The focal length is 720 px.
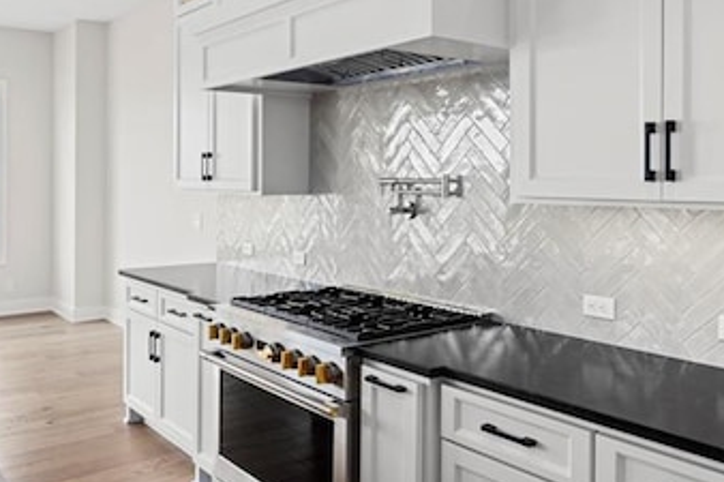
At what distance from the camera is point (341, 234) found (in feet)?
11.6

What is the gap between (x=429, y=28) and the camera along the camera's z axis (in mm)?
2089

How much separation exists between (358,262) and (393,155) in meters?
0.55

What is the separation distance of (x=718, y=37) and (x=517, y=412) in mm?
1092

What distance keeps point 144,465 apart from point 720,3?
3.21 m

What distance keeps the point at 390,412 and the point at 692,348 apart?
3.04 feet

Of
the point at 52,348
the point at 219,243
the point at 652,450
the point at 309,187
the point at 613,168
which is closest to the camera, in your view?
the point at 652,450

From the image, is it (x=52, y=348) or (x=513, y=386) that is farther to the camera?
(x=52, y=348)

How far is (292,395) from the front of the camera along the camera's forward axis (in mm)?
2623

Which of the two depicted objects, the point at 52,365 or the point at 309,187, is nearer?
the point at 309,187

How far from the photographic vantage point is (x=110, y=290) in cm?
683

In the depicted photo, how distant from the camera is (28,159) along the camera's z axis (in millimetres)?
7029

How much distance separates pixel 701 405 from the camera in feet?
6.16

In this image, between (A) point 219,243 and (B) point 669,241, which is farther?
(A) point 219,243

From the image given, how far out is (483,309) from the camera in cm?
283

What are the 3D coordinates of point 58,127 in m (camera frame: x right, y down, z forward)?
(-3.07, -1.15, 7.02)

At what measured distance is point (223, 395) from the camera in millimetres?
3094

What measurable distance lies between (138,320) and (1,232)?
380 cm

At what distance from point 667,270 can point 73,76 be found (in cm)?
585

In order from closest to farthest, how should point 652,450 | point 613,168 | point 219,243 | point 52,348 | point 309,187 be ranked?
1. point 652,450
2. point 613,168
3. point 309,187
4. point 219,243
5. point 52,348

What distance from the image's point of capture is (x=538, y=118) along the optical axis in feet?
7.30

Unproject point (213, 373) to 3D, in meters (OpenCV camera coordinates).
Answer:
(-0.67, 0.58, 3.21)

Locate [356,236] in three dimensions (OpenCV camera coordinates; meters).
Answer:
(-0.03, -0.03, 3.45)
